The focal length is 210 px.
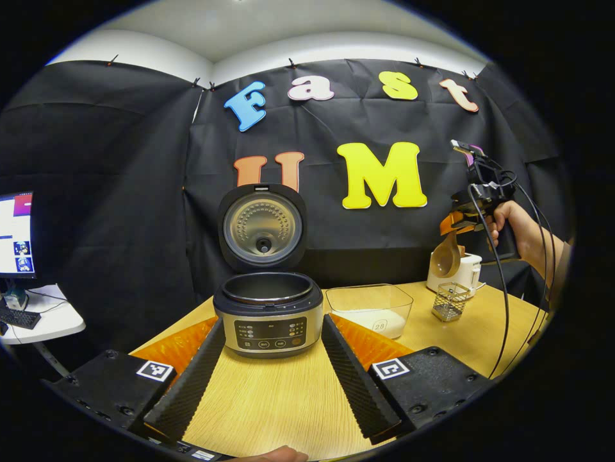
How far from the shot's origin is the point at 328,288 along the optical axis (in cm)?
80.6

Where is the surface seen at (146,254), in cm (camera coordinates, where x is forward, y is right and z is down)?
(65.7, -67.6, 11.4)

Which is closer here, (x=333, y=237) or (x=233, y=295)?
(x=233, y=295)

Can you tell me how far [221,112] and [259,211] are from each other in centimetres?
83.2

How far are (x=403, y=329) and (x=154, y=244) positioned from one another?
96.3 centimetres

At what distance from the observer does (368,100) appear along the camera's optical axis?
27.04 inches

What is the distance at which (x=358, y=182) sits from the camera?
733 millimetres

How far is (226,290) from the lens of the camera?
0.33 meters

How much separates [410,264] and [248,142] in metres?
0.92

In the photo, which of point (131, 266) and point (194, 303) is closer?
point (131, 266)

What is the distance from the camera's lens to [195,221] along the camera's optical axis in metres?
0.83

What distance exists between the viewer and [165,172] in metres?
0.73

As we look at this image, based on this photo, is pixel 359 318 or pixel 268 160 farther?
pixel 268 160

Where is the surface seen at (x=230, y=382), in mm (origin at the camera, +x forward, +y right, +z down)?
(222, -110, 280)

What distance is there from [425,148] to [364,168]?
0.29 metres

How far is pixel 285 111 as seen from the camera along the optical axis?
30.79 inches

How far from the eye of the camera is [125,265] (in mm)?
571

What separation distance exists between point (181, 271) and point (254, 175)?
0.60 meters

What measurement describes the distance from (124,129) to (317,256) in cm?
108.4

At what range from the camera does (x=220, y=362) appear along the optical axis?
276 millimetres

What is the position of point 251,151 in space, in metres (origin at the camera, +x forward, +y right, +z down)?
(0.822, -0.240, -0.409)
